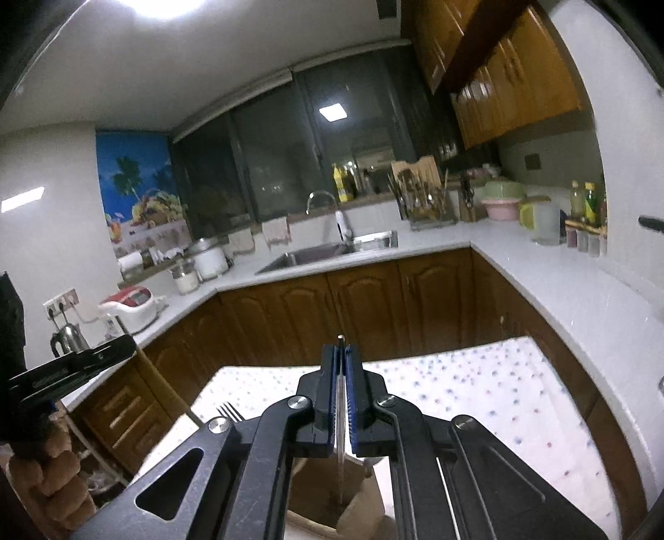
Query: Between the spot at 156,416 and the spot at 145,139, which is at greater depth?
Result: spot at 145,139
Query: How far back from the lens is the spot at 458,120, in feet?
Result: 4.2
Query: Estimate the distance from the camera to the spot at 396,87. [feet]
Result: 4.6
